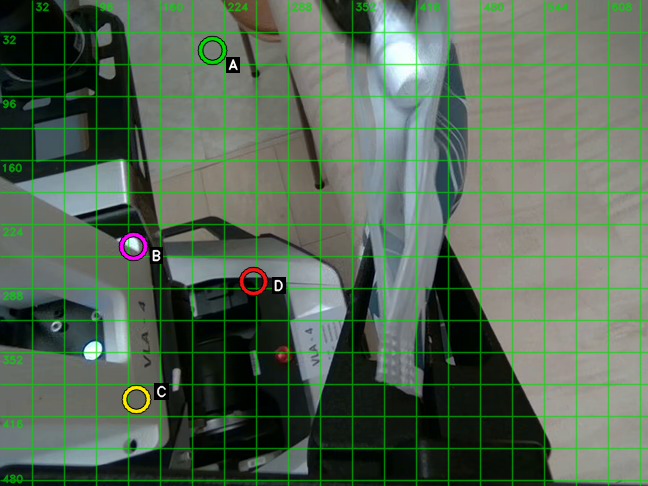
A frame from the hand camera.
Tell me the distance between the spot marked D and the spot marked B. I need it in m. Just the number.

0.379

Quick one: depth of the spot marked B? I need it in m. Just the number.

0.437

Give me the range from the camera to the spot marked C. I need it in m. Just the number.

0.360

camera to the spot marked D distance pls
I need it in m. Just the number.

0.807

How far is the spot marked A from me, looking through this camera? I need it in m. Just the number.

1.335

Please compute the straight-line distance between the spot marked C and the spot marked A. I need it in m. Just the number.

1.215

